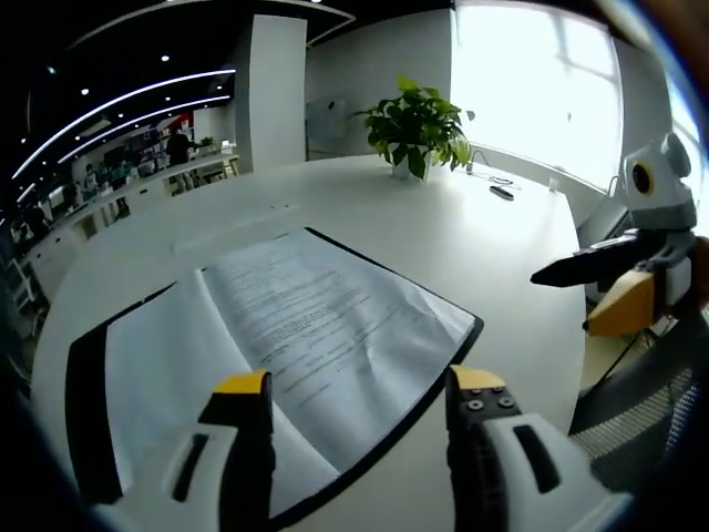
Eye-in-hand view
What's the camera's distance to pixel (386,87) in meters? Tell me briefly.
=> Maybe 2.204 m.
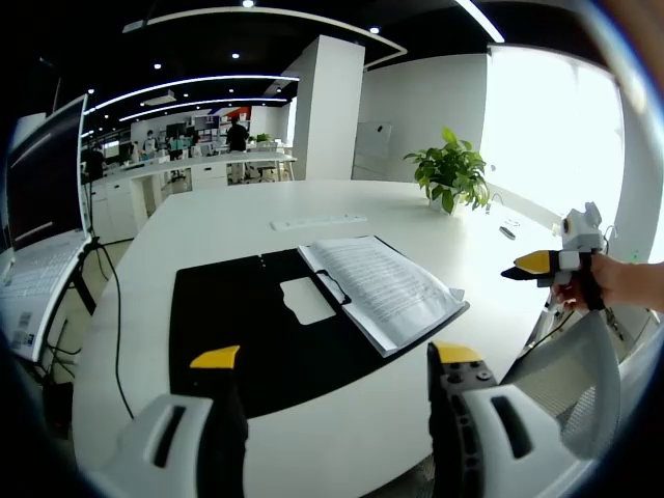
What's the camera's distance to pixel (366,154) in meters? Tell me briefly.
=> Maybe 3.437 m.
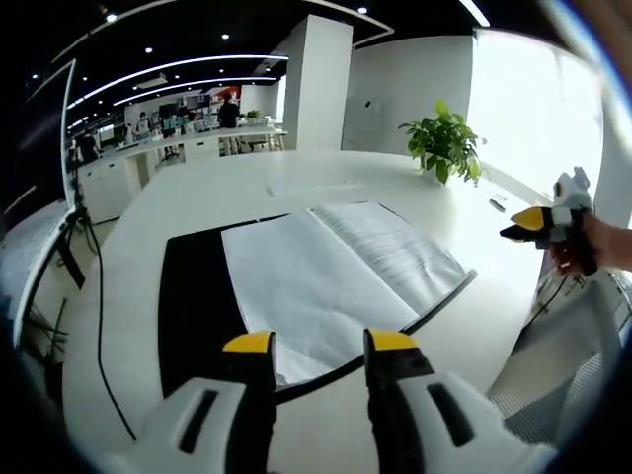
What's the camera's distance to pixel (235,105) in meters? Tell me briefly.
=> Maybe 3.513 m.
